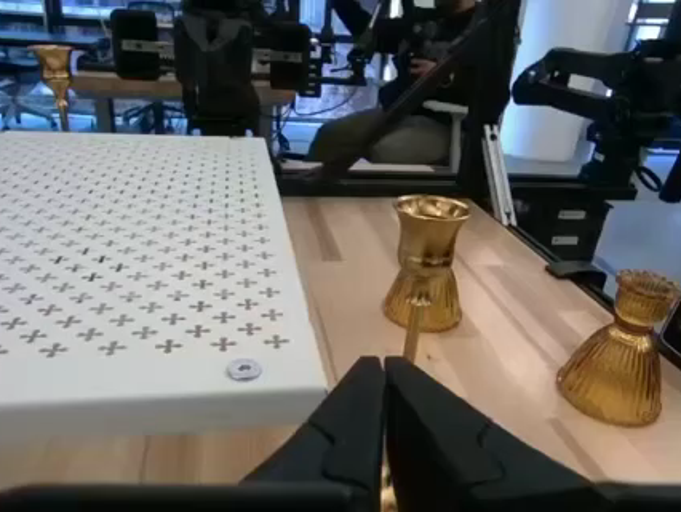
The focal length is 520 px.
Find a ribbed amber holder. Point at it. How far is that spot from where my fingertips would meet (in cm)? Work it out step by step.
Where the fingertips would meet: at (385, 384), depth ≈ 11.0 cm
Ribbed amber holder: at (609, 376), depth ≈ 37.8 cm
Ahead = object depth − fingertip depth = 37.8 − 11.0 = 26.8 cm
Right of the fingertips ≈ 19.0 cm
Down from the fingertips ≈ 4.2 cm
Distance = √(ahead² + right² + down²) = √(26.8² + 19.0² + 4.2²) = 33.1 cm
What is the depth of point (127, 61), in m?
0.495
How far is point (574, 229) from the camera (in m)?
0.910
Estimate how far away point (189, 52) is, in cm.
48.4
